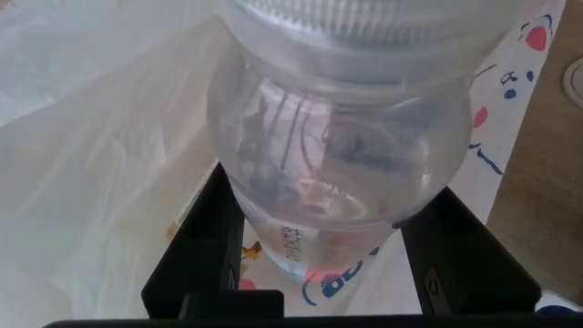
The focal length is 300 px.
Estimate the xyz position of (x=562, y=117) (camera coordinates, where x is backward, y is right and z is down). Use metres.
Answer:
(-0.236, 0.217, -0.038)

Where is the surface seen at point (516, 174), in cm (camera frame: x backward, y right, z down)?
(-22.6, 17.1, 0.7)

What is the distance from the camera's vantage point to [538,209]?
0.212 meters

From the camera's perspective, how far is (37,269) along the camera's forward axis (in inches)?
6.32

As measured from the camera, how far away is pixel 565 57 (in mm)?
260

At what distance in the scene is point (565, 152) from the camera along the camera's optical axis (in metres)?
0.224

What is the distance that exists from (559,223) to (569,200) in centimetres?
1.9

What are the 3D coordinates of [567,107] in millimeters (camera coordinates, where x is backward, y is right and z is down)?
(-239, 223, -47)

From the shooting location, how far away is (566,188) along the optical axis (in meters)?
0.213

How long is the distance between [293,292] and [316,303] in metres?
0.014

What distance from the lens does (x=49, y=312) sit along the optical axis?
167 millimetres

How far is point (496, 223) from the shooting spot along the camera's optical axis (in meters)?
0.214

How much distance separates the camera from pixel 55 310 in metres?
0.169

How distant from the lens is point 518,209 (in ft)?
0.704
